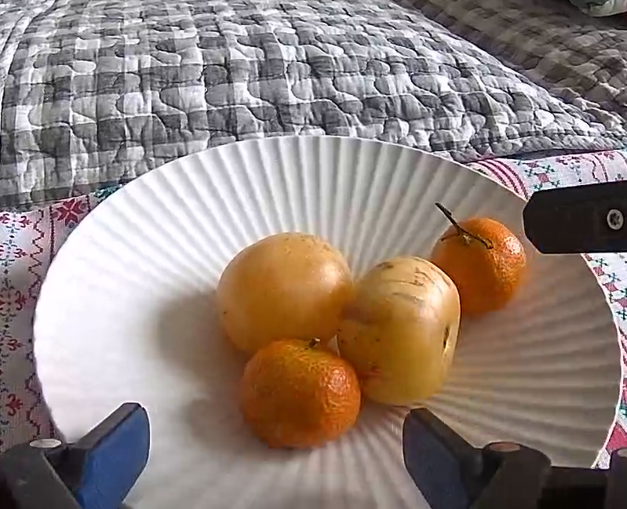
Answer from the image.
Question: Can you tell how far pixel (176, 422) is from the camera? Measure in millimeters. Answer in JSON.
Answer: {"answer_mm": 181}

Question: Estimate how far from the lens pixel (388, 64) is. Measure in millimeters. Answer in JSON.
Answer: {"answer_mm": 351}

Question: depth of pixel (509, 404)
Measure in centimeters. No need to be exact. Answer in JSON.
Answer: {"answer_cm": 19}

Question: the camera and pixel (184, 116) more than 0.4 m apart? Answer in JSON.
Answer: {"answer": false}

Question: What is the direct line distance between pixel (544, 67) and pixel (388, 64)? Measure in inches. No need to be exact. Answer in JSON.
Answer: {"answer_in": 6}

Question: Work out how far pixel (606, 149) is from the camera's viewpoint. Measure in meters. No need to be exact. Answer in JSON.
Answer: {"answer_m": 0.34}

